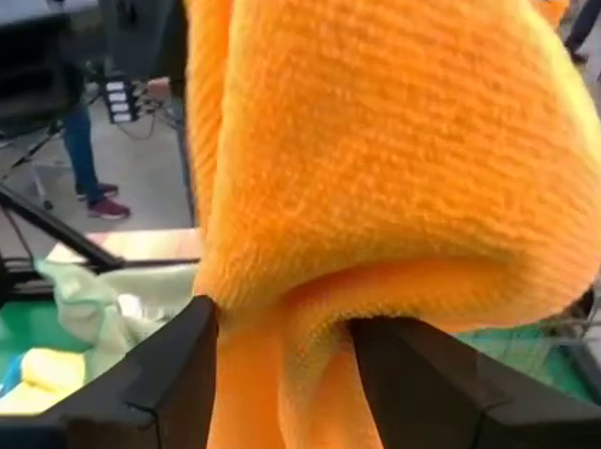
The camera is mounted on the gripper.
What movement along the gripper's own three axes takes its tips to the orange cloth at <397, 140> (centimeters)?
Right by 1.8 centimeters, then up by 4.4 centimeters, then back by 1.1 centimeters.
